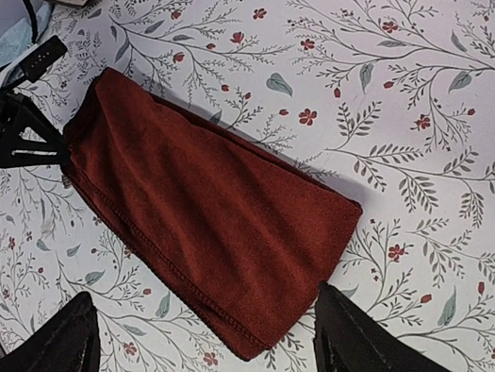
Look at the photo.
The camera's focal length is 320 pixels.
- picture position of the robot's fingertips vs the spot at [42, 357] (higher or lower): higher
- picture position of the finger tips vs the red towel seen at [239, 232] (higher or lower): lower
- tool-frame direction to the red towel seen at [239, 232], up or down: down
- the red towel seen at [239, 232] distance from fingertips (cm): 17
